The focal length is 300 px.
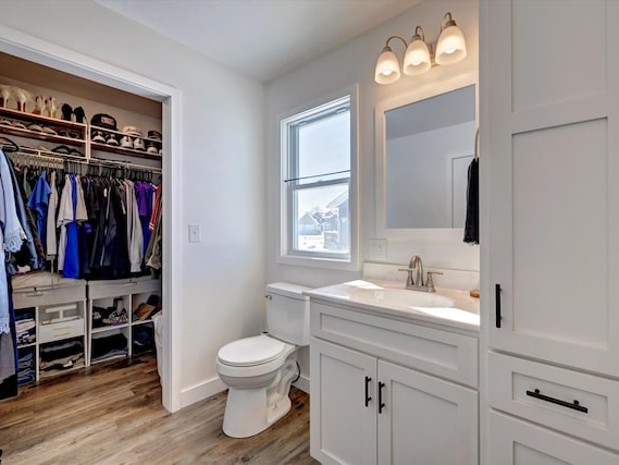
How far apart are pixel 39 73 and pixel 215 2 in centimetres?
181

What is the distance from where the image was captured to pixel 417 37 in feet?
4.93

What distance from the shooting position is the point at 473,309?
1.11 metres

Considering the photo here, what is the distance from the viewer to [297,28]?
72.8 inches

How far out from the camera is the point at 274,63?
7.41 ft

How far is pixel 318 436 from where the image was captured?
1.43 meters

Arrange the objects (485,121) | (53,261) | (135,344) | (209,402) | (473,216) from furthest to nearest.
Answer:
(135,344) → (53,261) → (209,402) → (473,216) → (485,121)

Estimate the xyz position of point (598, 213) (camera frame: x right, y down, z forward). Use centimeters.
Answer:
(72, -5, 72)

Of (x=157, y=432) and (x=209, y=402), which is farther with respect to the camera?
(x=209, y=402)

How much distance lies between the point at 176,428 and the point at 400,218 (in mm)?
1829

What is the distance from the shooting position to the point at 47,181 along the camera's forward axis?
250 centimetres

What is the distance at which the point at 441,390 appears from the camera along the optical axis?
3.36 feet

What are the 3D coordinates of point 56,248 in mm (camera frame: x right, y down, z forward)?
(-2043, 132, 2507)

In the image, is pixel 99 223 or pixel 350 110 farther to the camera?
pixel 99 223

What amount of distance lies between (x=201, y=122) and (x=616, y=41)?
214 centimetres

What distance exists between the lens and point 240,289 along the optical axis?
2.43 metres

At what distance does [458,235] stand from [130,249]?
8.92ft

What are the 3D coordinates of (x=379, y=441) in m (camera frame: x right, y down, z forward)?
(0.28, 0.84, 1.20)

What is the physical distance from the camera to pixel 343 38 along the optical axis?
1929 millimetres

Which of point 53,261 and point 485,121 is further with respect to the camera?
point 53,261

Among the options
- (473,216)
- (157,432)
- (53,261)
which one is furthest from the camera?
(53,261)

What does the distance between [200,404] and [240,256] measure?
107 cm

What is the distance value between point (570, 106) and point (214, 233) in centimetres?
207
